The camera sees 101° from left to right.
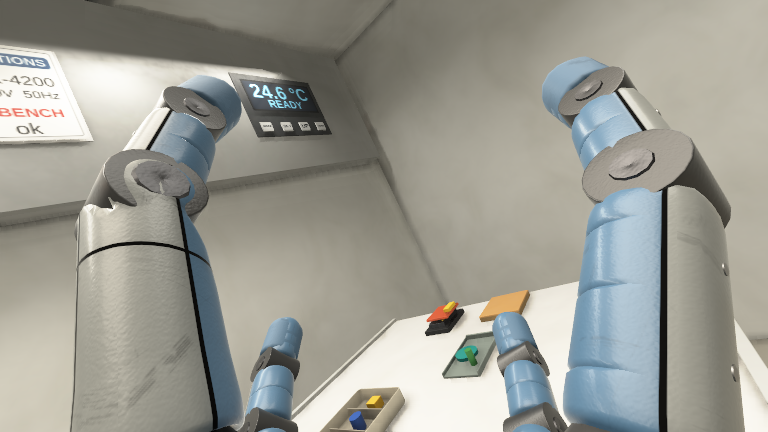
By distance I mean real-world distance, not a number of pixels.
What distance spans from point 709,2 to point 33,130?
2.38 m

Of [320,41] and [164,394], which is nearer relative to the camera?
[164,394]

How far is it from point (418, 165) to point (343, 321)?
111.4 cm

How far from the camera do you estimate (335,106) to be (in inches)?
78.85

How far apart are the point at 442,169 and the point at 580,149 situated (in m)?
2.01

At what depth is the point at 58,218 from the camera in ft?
3.13

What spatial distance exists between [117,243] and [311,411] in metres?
0.99

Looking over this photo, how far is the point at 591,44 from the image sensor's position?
1.48 m

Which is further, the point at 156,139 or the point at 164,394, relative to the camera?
the point at 156,139

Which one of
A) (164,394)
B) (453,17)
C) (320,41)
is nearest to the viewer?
(164,394)

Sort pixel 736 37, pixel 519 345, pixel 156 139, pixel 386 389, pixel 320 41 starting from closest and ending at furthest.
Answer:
pixel 156 139 → pixel 519 345 → pixel 386 389 → pixel 736 37 → pixel 320 41

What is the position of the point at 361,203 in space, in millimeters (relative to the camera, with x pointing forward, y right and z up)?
(1998, -142, 79)

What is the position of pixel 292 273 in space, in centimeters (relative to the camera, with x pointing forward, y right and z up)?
(146.2, -42.1, -26.5)

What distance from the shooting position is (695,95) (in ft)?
4.37

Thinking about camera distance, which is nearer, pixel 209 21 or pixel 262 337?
pixel 262 337

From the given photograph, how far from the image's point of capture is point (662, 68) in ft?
4.49

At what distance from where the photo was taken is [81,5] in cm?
112.7

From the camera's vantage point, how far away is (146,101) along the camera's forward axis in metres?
1.17

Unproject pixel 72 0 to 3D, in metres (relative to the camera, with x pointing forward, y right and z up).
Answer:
(1.111, -1.091, 0.755)

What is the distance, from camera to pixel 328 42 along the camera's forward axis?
207.5 centimetres

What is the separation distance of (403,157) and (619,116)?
7.040ft

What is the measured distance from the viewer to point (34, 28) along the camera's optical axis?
100.1cm

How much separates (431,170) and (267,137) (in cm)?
104.1
